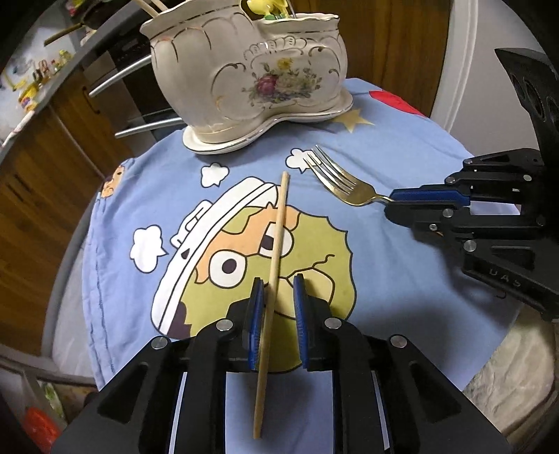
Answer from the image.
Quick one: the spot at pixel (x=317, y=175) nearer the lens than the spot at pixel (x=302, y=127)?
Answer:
yes
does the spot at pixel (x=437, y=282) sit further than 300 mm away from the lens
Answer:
no
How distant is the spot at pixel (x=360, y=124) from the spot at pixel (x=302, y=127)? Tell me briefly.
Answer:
Roughly 63 mm in a straight line.
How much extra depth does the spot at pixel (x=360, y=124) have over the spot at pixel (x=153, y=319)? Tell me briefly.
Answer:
Roughly 73 mm.
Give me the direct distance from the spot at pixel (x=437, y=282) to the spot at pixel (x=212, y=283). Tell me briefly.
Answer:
I'd say 152 mm.
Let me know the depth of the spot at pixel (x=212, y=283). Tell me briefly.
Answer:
I'd estimate 136 mm.
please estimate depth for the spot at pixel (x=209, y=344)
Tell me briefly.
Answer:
Close to 66 mm.
